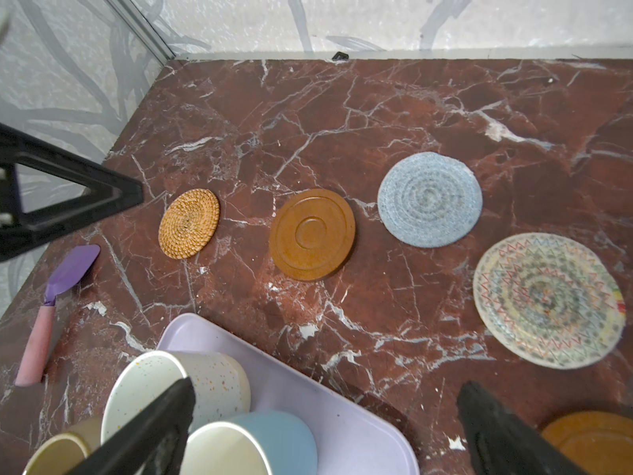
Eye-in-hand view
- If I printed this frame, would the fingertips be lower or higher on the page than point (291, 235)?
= lower
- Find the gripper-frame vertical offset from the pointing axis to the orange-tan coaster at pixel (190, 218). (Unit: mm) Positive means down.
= +67
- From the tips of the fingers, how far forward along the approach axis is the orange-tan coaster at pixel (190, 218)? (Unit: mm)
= 310
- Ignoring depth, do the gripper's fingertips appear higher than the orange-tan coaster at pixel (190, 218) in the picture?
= no
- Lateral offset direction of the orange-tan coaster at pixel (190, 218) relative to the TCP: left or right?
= left
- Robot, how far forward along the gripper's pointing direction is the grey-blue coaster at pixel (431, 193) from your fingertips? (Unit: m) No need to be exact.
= 0.22
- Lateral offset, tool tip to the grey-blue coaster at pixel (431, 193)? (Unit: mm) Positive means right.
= +123
